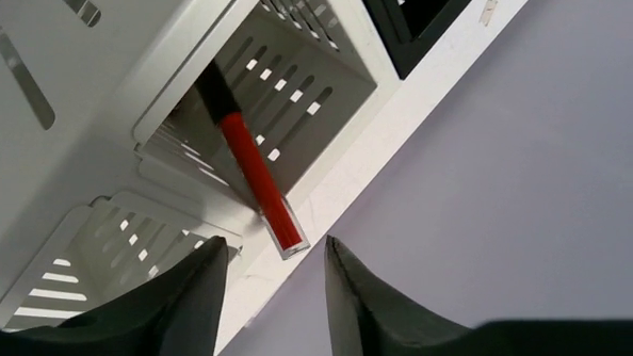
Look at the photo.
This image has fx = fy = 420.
Relative to the gripper, is the white organizer at [103, 32] on the left? Answer in JSON.
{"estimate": true}
Forward gap along the approach axis between gripper tips and the white organizer at [103, 32], in cm? A rough figure will do. Answer in JSON.
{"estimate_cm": 3}
